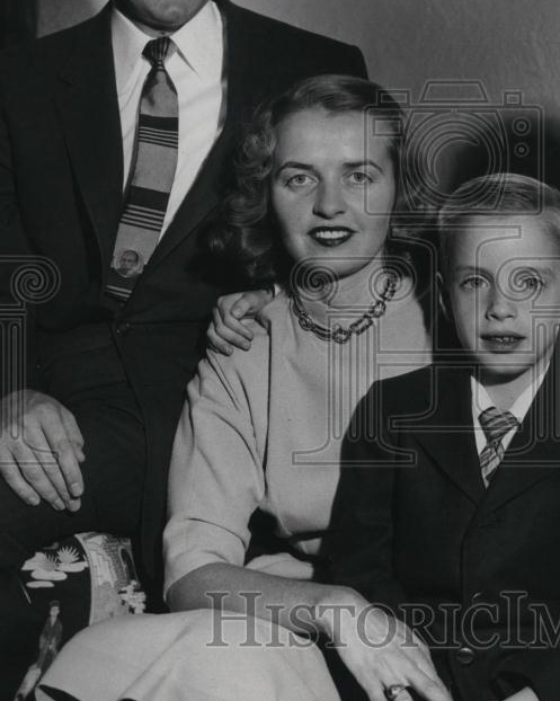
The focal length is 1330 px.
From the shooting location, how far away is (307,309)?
5.80ft

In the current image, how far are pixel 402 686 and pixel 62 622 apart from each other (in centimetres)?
49

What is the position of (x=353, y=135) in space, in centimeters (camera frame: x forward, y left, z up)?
(171, -10, 28)

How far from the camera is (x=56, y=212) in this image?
1.99 m

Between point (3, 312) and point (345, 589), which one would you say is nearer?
point (345, 589)

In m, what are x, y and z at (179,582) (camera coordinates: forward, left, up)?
(1.68, 0.12, -0.29)

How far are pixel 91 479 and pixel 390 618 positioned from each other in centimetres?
49

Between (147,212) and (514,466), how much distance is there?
2.23ft

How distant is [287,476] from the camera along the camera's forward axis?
1.74 metres

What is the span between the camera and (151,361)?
6.33 feet

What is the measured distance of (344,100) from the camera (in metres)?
1.73

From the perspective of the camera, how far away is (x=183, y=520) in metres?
1.71

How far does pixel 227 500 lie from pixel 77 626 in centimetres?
27

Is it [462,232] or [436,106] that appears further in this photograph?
[436,106]

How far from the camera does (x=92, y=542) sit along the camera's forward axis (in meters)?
1.86

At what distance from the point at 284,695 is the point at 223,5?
101cm

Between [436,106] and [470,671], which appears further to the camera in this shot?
[436,106]

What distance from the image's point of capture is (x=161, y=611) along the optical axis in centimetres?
184

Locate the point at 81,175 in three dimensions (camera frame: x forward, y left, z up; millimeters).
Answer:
(1964, 292, 259)

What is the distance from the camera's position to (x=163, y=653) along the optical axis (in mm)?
1580

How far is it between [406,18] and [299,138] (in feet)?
1.56
